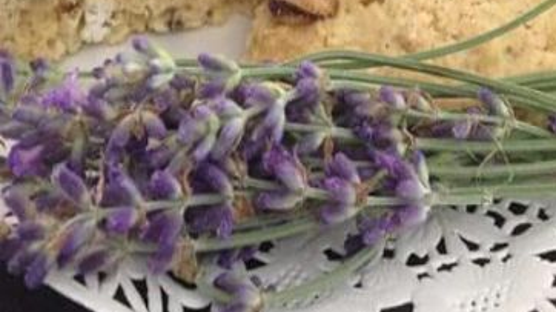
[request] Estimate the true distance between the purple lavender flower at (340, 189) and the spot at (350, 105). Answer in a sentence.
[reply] They're about 1.7 cm apart.
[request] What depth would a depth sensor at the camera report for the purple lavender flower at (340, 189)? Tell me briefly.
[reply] Roughly 33.3 cm.
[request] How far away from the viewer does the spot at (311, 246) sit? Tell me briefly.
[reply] Roughly 35.3 cm from the viewpoint.
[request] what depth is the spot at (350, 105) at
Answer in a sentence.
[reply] It's 34.3 cm away.
